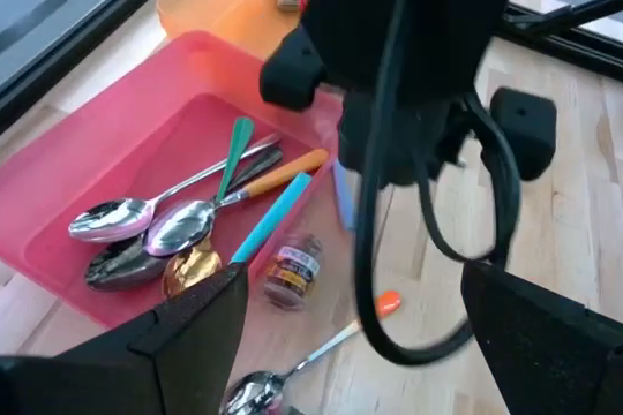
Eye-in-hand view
the small jar aperture needed - 0.035 meters
measured depth of the small jar - 0.281 meters
the small jar length - 0.061 meters
